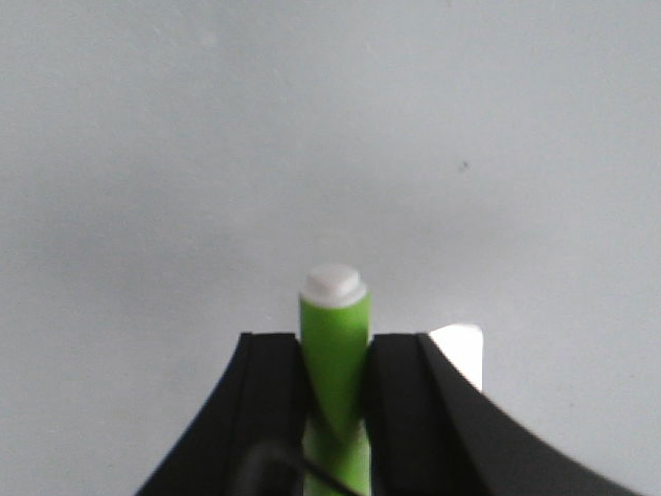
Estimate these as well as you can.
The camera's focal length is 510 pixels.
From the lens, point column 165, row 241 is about 0.179m away.
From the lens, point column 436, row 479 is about 0.078m away.
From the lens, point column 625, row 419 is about 0.188m away.
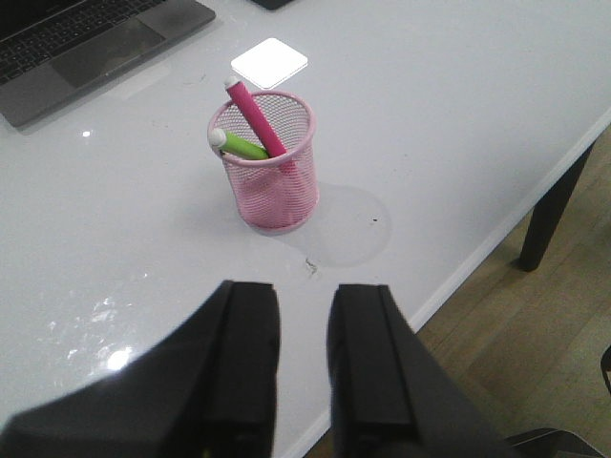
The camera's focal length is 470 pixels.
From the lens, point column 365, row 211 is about 0.445m away.
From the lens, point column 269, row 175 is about 0.373m away.
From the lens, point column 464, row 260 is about 0.405m away.
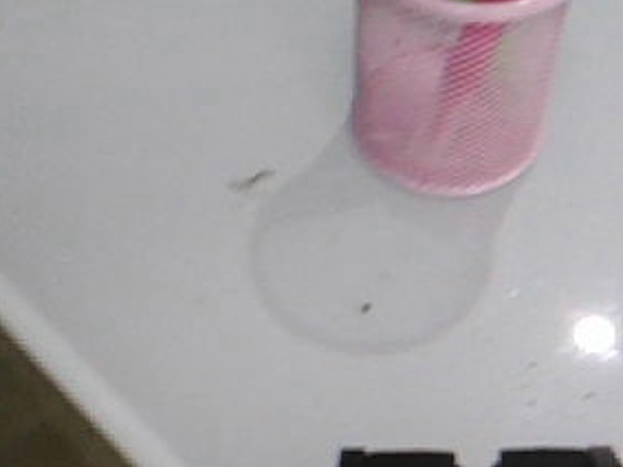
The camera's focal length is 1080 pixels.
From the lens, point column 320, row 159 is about 0.447m away.
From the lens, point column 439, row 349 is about 0.393m away.
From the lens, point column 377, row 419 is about 0.378m away.
